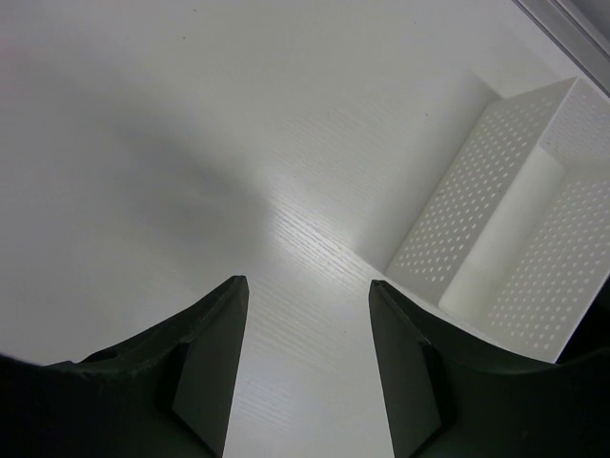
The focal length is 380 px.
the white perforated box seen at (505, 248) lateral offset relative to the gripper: right 20.7 cm
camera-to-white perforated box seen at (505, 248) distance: 39.0 cm
